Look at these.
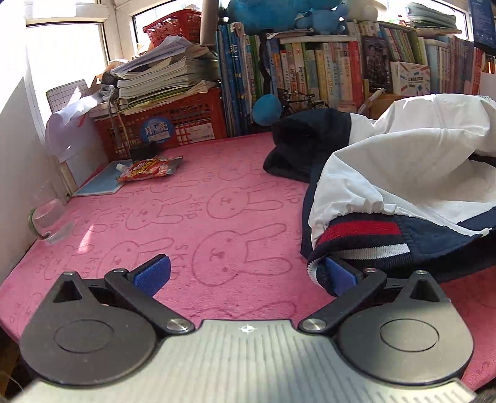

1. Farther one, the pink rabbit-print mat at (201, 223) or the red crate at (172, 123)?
red crate
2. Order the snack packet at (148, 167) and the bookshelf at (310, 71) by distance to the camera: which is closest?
snack packet
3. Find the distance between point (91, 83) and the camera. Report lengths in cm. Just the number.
52.3
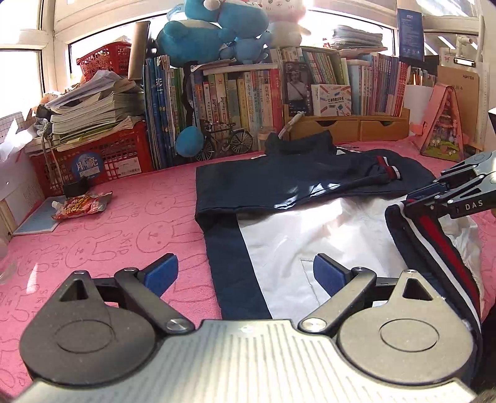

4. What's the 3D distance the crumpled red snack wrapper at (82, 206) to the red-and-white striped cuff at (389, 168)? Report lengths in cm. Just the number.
64.0
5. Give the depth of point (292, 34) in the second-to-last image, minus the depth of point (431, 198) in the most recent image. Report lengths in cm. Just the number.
26.0
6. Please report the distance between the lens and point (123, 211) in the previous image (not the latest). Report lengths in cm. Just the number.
34.9
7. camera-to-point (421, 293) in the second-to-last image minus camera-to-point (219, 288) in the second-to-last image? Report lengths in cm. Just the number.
-13.2
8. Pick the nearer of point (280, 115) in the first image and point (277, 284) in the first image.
point (277, 284) in the first image
